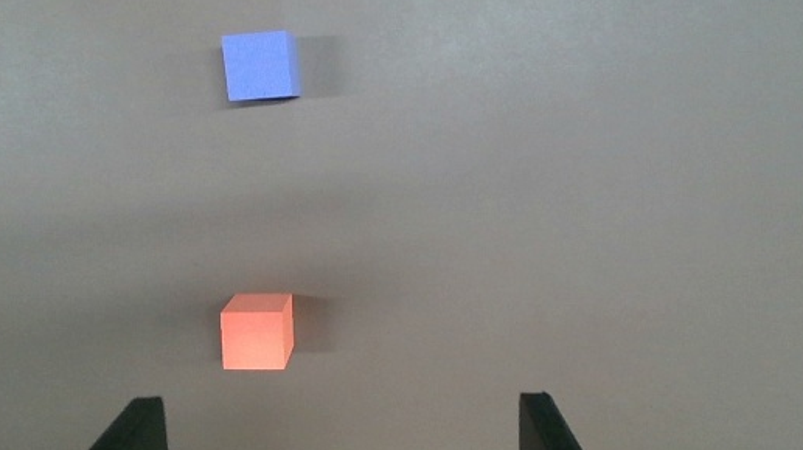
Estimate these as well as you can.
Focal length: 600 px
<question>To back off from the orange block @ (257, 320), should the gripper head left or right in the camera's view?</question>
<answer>right</answer>
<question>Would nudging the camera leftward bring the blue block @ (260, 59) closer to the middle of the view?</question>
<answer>yes</answer>
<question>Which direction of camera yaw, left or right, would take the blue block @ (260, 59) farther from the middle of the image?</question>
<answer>right</answer>
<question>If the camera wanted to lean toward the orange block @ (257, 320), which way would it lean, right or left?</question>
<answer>left</answer>
